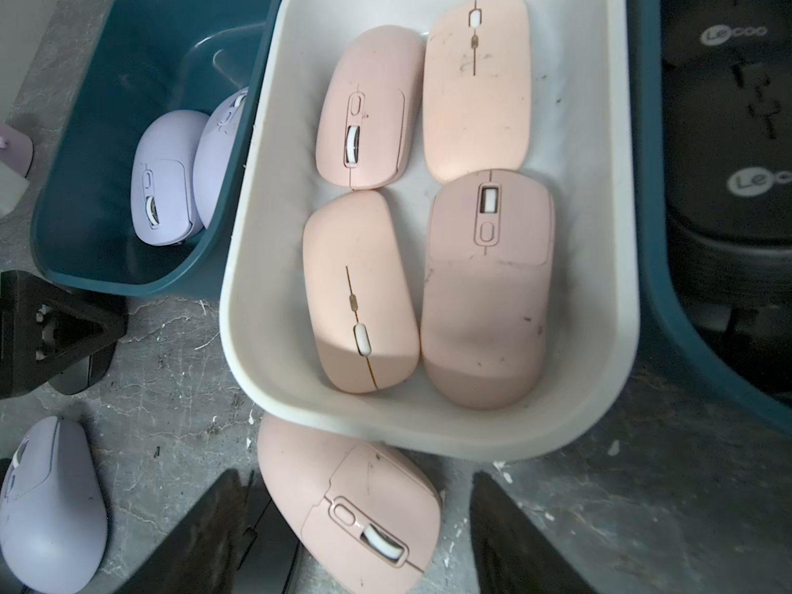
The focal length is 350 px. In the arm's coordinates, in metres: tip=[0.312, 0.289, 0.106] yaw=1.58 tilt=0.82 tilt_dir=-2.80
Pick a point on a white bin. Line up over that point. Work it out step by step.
White bin: at (403, 427)
Where the gripper would land: (422, 448)
Error right in the image ~ 0.004 m
Error up in the image ~ 0.013 m
Image right, in the arm's axes = (cos(yaw), sin(yaw)) = (cos(1.58), sin(1.58)) = (-0.009, 1.000)
Image up, in the arm's axes = (-sin(yaw), cos(yaw)) = (-1.000, -0.009)
Move = error right * image right + error up * image up = 0.004 * (-0.009, 1.000) + 0.013 * (-1.000, -0.009) = (-0.013, 0.004) m
Target = tip + move = (0.312, 0.289) + (-0.013, 0.004) = (0.299, 0.293) m
Length of the move = sqrt((-0.013)**2 + 0.004**2) = 0.014 m
Lined up already (within 0.02 m)? 0.014 < 0.02, so yes
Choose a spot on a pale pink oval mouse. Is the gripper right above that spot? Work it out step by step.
Pale pink oval mouse: at (489, 251)
Where the gripper would land: (422, 448)
Error right in the image ~ 0.041 m
Error up in the image ~ 0.081 m
Image right, in the arm's axes = (cos(yaw), sin(yaw)) = (cos(1.58), sin(1.58)) = (-0.009, 1.000)
Image up, in the arm's axes = (-sin(yaw), cos(yaw)) = (-1.000, -0.009)
Move = error right * image right + error up * image up = 0.041 * (-0.009, 1.000) + 0.081 * (-1.000, -0.009) = (-0.081, 0.040) m
Target = tip + move = (0.312, 0.289) + (-0.081, 0.040) = (0.231, 0.329) m
Length of the move = sqrt((-0.081)**2 + 0.040**2) = 0.090 m
Lined up (within 0.02 m)? 0.090 >= 0.02, so no
